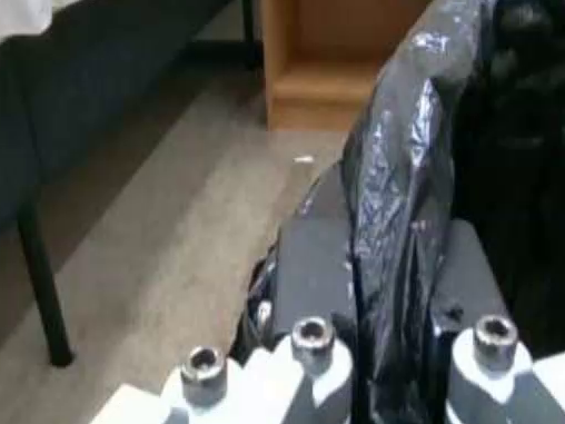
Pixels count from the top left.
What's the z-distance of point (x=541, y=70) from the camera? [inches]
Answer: 6.5 inches.
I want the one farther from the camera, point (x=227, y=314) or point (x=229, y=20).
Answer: Point (x=229, y=20).
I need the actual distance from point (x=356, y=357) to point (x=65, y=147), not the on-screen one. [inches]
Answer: 25.5 inches.
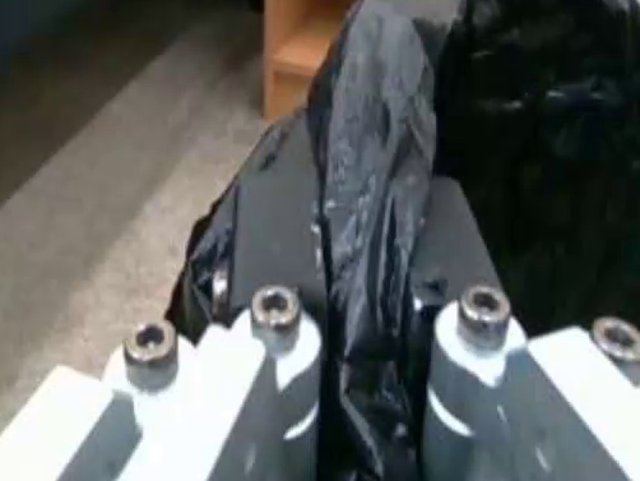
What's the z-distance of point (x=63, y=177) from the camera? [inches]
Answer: 28.9 inches.
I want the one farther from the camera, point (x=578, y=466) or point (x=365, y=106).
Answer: Point (x=365, y=106).
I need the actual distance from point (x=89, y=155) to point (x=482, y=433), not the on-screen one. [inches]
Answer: 30.0 inches.
